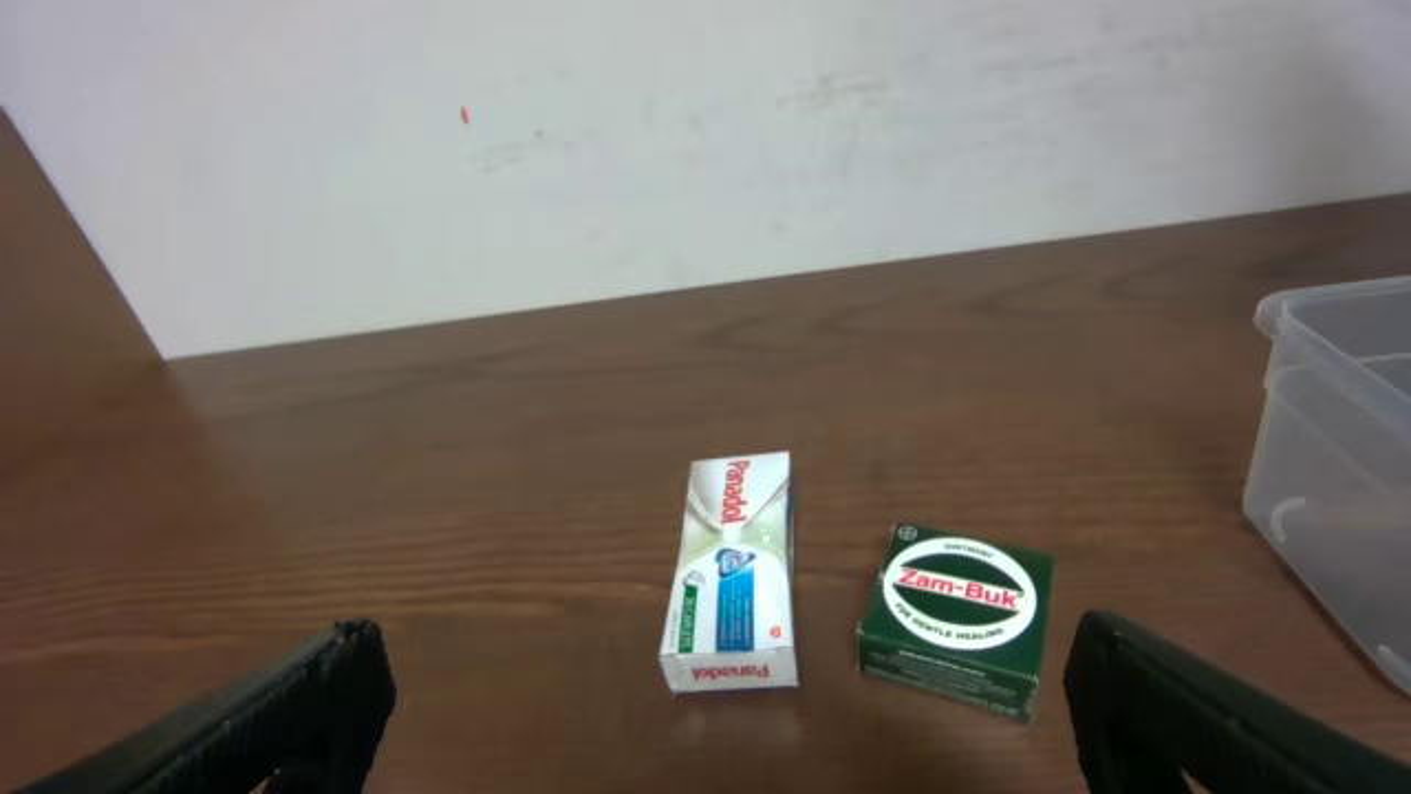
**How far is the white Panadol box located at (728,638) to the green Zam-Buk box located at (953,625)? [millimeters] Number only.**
82

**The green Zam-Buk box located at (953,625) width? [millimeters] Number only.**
62

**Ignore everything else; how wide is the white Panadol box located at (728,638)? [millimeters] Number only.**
47

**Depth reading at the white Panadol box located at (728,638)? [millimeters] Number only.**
268

